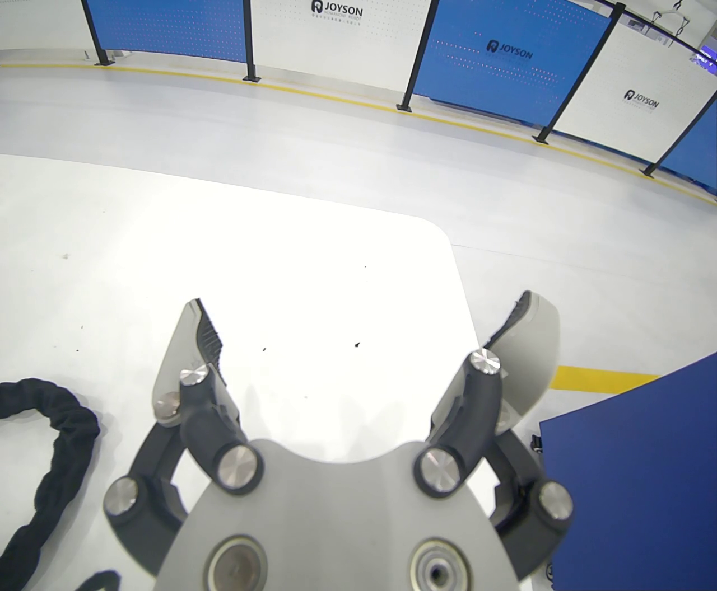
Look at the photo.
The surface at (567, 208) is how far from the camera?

6.0 ft

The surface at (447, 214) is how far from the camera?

5.1 ft

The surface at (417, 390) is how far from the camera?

0.8 ft

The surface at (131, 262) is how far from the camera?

1.0 ft

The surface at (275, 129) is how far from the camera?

6.1 ft

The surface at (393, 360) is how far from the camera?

0.9 ft

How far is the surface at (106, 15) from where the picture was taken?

6.5 ft

